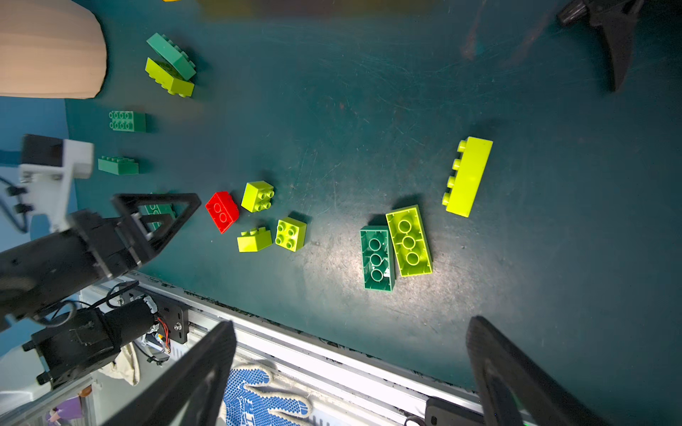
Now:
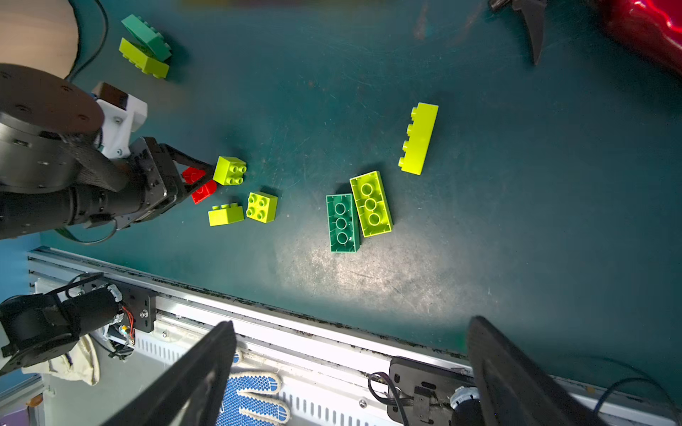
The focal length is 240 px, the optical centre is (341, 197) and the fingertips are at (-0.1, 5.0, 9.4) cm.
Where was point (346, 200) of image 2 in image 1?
[382, 236]
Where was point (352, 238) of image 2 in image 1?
[387, 275]
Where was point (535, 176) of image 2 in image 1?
[606, 221]
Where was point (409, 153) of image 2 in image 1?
[455, 192]
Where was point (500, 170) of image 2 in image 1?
[561, 212]
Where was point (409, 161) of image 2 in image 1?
[455, 201]
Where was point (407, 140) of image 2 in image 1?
[452, 176]
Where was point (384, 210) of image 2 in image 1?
[423, 250]
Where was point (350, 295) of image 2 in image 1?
[383, 329]
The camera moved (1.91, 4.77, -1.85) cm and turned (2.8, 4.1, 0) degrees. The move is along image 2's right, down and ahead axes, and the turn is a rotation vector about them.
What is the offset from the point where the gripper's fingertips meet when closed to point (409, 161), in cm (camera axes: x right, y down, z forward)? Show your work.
Match in image 1: (455, 201)
Lens distortion: small
Without the rotation = (455, 201) rotated by (-2.8, -4.1, 0) degrees = (435, 212)
Shift in y = 212 - 161 = 51 px
Pixels from centre = 212 - 197 = 15 px
Depth = (focal length * move down - pixels from centre * move ahead) / shift = (240 * 4.77 - 15 * (-1.85)) / 51 = (1144.8 - (-27.75)) / 51 = 1172.55 / 51 = 23.0 cm
Right of the camera: about 6.4 cm
Down from the camera: about -3.2 cm
From the fingertips = (right, down, depth) - fingertips = (6.4, -3.2, 23.0) - (-0.1, 5.0, 9.4) = (6.5, -8.2, 13.6) cm
Between the fingers? no
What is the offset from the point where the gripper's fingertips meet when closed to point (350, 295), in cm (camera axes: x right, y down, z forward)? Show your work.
Match in image 1: (383, 329)
Lens distortion: small
Without the rotation = (383, 329) rotated by (-2.8, -4.1, 0) degrees = (366, 343)
Shift in y = 343 - 295 = 48 px
Pixels from centre = 343 - 197 = 146 px
Depth = (focal length * move down - pixels from centre * move ahead) / shift = (240 * 4.77 - 146 * (-1.85)) / 48 = (1144.8 - (-270.1)) / 48 = 1414.9 / 48 = 29.5 cm
Right of the camera: about 1.1 cm
Down from the camera: about 11.3 cm
From the fingertips = (right, down, depth) - fingertips = (1.1, 11.3, 29.5) - (-0.1, 5.0, 9.4) = (1.2, 6.3, 20.1) cm
Between the fingers? no
